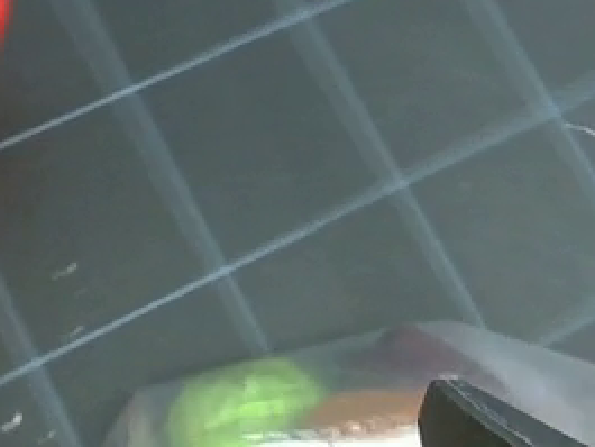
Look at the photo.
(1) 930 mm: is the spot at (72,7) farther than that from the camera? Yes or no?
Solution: No.
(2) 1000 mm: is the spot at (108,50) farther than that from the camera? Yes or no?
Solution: No.
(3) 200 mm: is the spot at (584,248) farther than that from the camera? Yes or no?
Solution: Yes.
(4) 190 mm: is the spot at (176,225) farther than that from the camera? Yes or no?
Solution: Yes.
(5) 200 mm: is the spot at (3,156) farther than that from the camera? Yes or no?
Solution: Yes.
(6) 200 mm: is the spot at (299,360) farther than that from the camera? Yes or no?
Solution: Yes.
